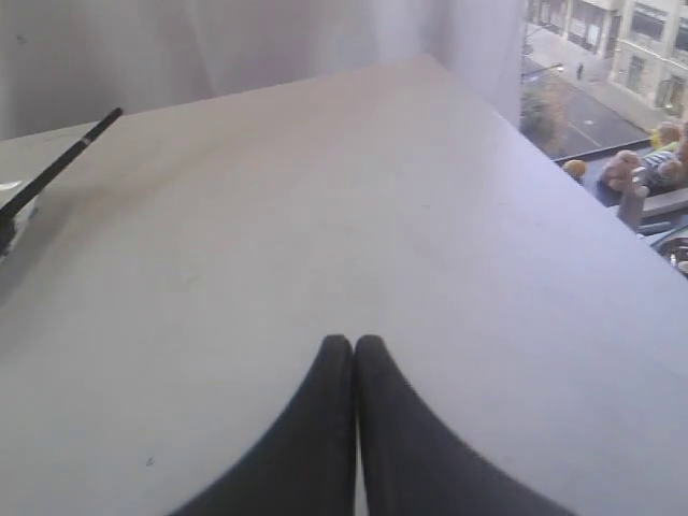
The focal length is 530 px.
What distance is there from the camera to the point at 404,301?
34.8 cm

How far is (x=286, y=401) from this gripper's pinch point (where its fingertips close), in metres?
0.190

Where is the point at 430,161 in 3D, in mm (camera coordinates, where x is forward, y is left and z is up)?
(488, -81, 68)

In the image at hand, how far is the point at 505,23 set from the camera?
0.783m

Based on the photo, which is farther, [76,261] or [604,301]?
[76,261]

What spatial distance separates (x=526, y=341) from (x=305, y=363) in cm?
13.0

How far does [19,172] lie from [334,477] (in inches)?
24.85

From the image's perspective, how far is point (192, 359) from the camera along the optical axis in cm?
33.2

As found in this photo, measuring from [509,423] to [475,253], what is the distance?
0.444ft

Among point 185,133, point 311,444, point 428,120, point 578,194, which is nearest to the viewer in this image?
point 311,444

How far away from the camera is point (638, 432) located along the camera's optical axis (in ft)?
0.845

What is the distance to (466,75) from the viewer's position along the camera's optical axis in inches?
32.13

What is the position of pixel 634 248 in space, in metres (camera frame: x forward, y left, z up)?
(0.360, -0.197, -0.009)

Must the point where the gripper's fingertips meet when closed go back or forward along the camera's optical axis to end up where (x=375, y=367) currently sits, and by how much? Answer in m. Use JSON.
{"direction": "back", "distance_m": 0.020}

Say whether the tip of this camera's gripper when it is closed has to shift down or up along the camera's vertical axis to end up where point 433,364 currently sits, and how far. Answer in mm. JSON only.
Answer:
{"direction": "down", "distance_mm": 41}

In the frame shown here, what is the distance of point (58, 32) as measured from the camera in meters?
0.693

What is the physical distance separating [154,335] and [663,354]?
1.003 feet

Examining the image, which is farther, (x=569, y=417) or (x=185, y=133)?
(x=185, y=133)

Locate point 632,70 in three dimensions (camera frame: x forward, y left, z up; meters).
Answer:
(2.434, -1.321, 0.750)

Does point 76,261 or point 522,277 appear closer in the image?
point 522,277

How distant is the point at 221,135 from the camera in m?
0.596

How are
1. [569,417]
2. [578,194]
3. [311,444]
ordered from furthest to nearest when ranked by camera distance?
[578,194], [569,417], [311,444]

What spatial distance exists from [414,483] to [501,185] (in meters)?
0.402

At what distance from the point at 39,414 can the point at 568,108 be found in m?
2.505

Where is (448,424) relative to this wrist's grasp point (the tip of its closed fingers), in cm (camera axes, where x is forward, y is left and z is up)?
(15.4, -5.3, -6.3)

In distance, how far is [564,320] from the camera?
1.044ft

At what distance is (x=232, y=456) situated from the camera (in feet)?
0.903
